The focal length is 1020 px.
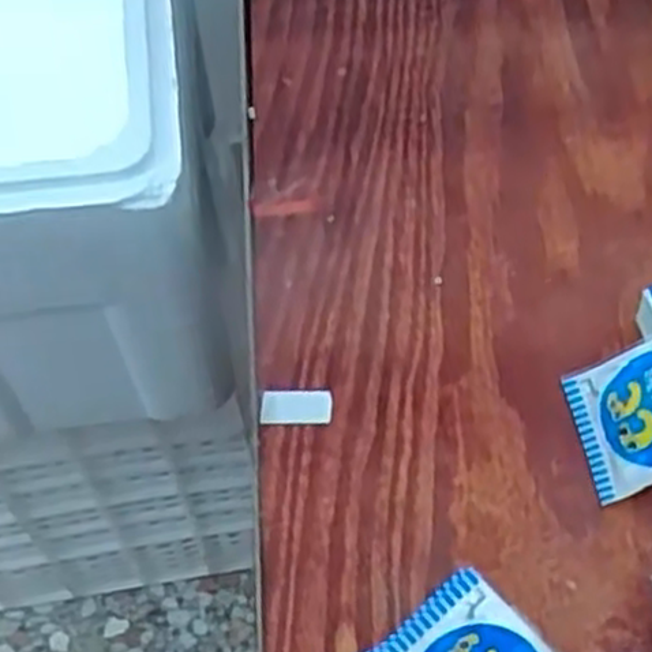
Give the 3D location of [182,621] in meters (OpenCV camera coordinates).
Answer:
(-0.155, 0.318, 1.089)

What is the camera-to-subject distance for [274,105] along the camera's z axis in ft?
2.00

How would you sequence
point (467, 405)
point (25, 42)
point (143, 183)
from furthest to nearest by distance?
point (25, 42), point (143, 183), point (467, 405)

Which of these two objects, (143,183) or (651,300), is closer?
(651,300)

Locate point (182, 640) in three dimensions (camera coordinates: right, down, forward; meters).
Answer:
(-0.154, 0.336, 1.075)

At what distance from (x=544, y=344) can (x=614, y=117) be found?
15.8cm

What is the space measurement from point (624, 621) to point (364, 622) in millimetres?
109

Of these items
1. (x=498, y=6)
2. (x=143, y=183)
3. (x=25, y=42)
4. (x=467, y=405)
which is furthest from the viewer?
(x=25, y=42)

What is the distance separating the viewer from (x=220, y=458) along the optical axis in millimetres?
908

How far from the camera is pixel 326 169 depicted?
57.0cm

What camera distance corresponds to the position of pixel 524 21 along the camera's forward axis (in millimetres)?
632

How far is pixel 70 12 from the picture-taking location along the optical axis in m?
0.97

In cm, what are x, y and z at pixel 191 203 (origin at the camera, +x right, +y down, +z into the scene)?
(-7.0, -6.3, 56.3)

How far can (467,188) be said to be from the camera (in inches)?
21.67

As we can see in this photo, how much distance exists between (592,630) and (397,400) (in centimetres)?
13.9

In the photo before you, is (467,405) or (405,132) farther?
(405,132)

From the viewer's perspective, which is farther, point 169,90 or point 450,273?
point 169,90

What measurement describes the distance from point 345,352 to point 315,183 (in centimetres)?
10.9

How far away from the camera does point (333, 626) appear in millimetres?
421

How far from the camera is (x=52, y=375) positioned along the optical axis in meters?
0.66

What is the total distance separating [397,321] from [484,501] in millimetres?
105

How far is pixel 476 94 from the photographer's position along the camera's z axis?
0.60m
